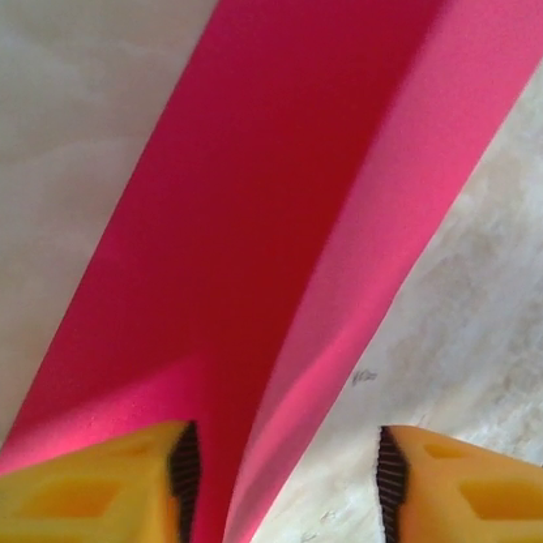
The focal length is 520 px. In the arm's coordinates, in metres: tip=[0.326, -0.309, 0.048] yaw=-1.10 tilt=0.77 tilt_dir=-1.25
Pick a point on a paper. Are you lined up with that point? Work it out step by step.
Paper: at (353, 78)
Spot straight below the gripper: (197, 366)
Offset right in the picture: about 0.043 m
Offset up in the picture: about 0.054 m
Picture right, in the arm's axes = (cos(yaw), sin(yaw)) = (cos(-1.10), sin(-1.10)) = (0.454, -0.891)
Picture up, in the arm's axes = (-sin(yaw), cos(yaw)) = (0.891, 0.454)
Move = offset right * picture right + offset up * picture up = 0.043 * (0.454, -0.891) + 0.054 * (0.891, 0.454) = (0.068, -0.014) m
Goal = tip + move = (0.326, -0.309) + (0.068, -0.014) = (0.394, -0.323) m
Distance to move = sqrt(0.068^2 + (-0.014)^2) = 0.069 m
Lined up (within 0.02 m)? 0.069 >= 0.02, so no
